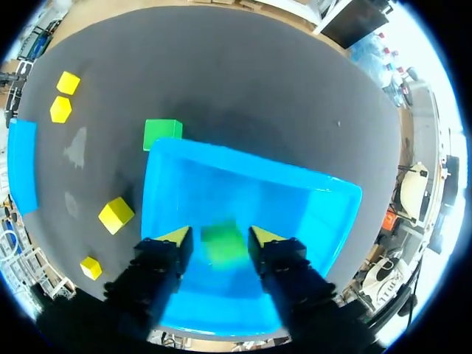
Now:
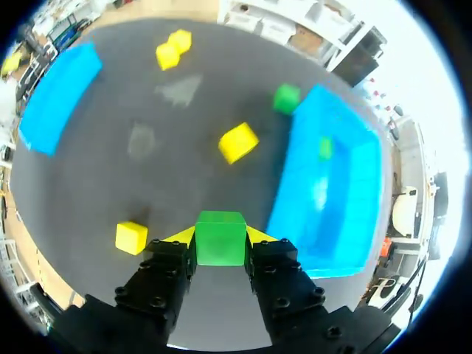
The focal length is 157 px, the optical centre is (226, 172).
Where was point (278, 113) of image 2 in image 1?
hidden
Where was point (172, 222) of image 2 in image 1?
[108, 259]
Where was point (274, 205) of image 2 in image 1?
hidden
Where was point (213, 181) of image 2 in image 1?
[117, 236]
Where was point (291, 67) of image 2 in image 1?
[199, 46]
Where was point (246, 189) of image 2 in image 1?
hidden
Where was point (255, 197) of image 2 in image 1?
hidden
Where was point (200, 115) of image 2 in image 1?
[92, 177]
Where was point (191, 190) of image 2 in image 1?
[108, 241]
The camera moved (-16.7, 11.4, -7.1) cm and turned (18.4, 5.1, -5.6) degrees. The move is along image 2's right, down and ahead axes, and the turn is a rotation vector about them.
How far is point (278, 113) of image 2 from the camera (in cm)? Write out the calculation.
Match in image 1: hidden, so can't triangulate
Depth by eye: about 22.0 cm
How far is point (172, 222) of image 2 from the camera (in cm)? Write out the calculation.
Match in image 1: (108, 259)
Lens distortion: too large to triangulate
Depth by eye: about 17.9 cm
